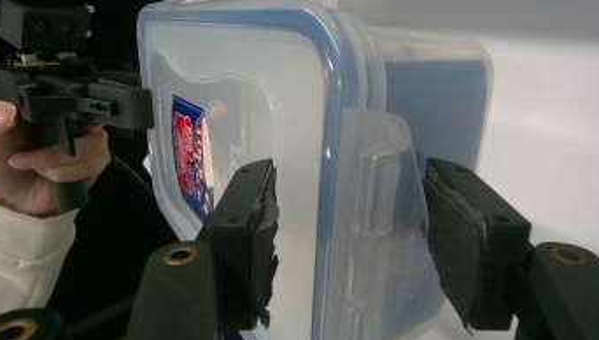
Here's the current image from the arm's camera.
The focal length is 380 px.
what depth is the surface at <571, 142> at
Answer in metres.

Approximately 0.176 m.

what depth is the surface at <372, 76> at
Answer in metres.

Approximately 0.082 m.

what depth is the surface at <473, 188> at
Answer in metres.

Approximately 0.084 m.

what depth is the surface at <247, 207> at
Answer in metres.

Approximately 0.077 m.

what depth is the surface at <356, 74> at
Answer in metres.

Approximately 0.080 m.

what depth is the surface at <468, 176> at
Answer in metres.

Approximately 0.090 m.

